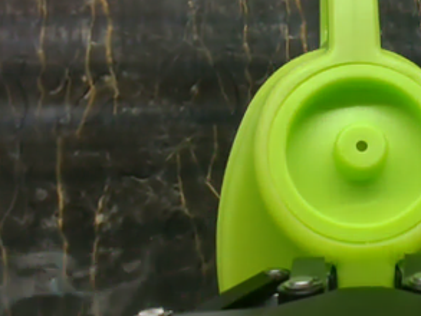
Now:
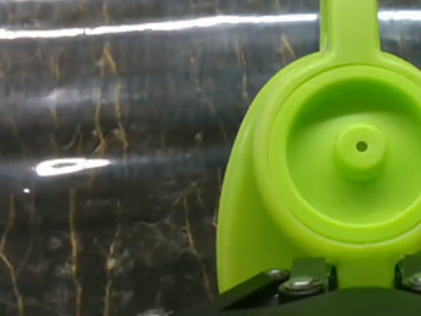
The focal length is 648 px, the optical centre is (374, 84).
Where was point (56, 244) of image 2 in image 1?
[42, 196]
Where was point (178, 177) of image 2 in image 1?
[172, 131]
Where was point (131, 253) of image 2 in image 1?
[120, 209]
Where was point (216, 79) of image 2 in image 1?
[215, 27]
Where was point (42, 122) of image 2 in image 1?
[28, 64]
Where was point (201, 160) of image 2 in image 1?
[196, 114]
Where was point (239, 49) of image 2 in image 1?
out of view
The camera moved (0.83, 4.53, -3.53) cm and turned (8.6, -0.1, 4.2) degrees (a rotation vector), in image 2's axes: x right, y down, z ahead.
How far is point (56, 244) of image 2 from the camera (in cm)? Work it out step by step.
Match in image 1: (42, 196)
Lens distortion: small
Without the rotation = (42, 196) rotated by (-8.6, 0.1, -4.2) degrees = (43, 325)
Disparity in y = 325 − 244 = 81 px
Pixels from centre = 325 − 84 = 241 px
Depth = (focal length × move down − pixels from centre × move ahead) ÷ disparity = (648 × 4.53 − 241 × (-3.53)) ÷ 81 = (2935.44 − (-850.73)) ÷ 81 = 3786.17 ÷ 81 = 46.7 cm
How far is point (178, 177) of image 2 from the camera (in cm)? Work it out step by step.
Match in image 1: (172, 131)
Lens distortion: small
Without the rotation = (172, 131) rotated by (-8.6, 0.1, -4.2) degrees = (176, 246)
Disparity in y = 246 − 177 = 69 px
Pixels from centre = 246 − 84 = 162 px
Depth = (focal length × move down − pixels from centre × move ahead) ÷ disparity = (648 × 4.53 − 162 × (-3.53)) ÷ 69 = (2935.44 − (-571.86)) ÷ 69 = 3507.3 ÷ 69 = 50.8 cm
